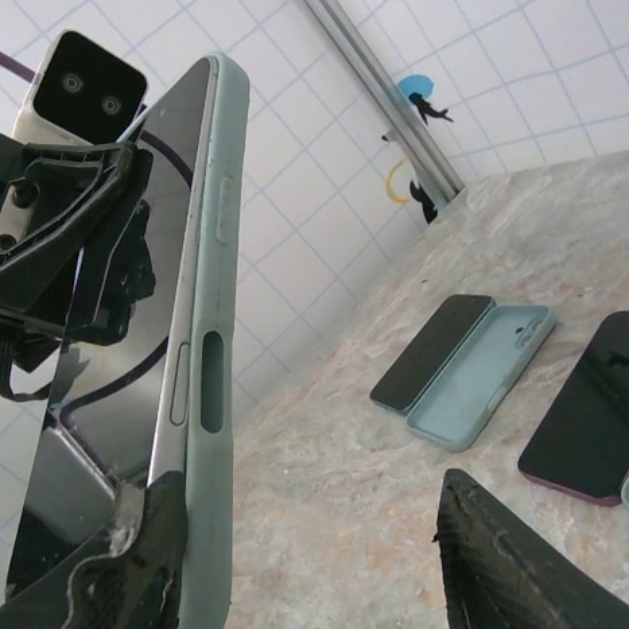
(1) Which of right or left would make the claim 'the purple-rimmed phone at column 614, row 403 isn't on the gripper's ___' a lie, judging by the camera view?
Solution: Right.
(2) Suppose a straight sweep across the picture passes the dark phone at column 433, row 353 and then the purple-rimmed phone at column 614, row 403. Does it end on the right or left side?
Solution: Right.
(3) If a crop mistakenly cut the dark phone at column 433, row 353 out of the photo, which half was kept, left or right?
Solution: Left.
